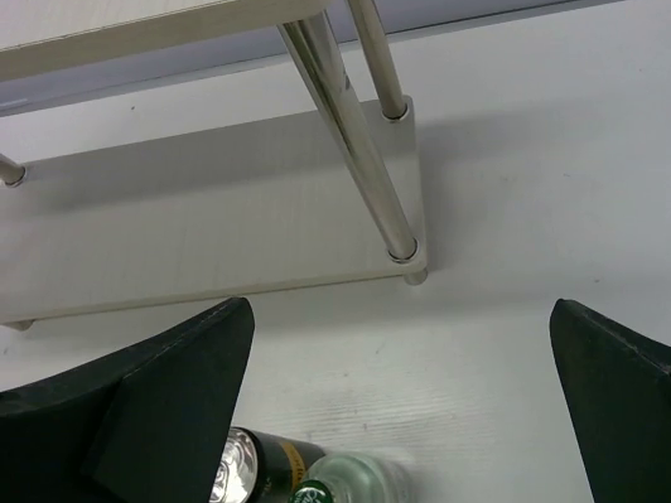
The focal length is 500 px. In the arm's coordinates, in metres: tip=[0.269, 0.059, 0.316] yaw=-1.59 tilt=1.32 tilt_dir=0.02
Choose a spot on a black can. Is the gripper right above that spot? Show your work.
Black can: pixel (261, 467)
Going straight down, the gripper lands at: (472, 424)
Error right in the picture ≈ -0.125 m
Error up in the picture ≈ -0.037 m
Picture right, in the arm's axes = (cos(yaw), sin(yaw)) = (cos(-1.59), sin(-1.59)) = (-0.019, -1.000)
Picture up, in the arm's axes = (-sin(yaw), cos(yaw)) = (1.000, -0.019)
Move = error right × picture right + error up × picture up = -0.125 × (-0.019, -1.000) + (-0.037) × (1.000, -0.019) = (-0.035, 0.126) m
Goal = tip + move = (0.269, 0.059) + (-0.035, 0.126) = (0.234, 0.185) m
Length of the move = √((-0.035)² + 0.126²) = 0.131 m
Lined up (within 0.02 m)? 0.131 ≥ 0.02, so no
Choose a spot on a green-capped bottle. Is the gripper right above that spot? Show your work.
Green-capped bottle: pixel (351, 499)
Going straight down, the gripper lands at: (472, 424)
Error right in the picture ≈ -0.064 m
Error up in the picture ≈ -0.055 m
Picture right, in the arm's axes = (cos(yaw), sin(yaw)) = (cos(-1.59), sin(-1.59)) = (-0.019, -1.000)
Picture up, in the arm's axes = (-sin(yaw), cos(yaw)) = (1.000, -0.019)
Move = error right × picture right + error up × picture up = -0.064 × (-0.019, -1.000) + (-0.055) × (1.000, -0.019) = (-0.054, 0.065) m
Goal = tip + move = (0.269, 0.059) + (-0.054, 0.065) = (0.215, 0.124) m
Length of the move = √((-0.054)² + 0.065²) = 0.085 m
Lined up (within 0.02 m)? 0.085 ≥ 0.02, so no
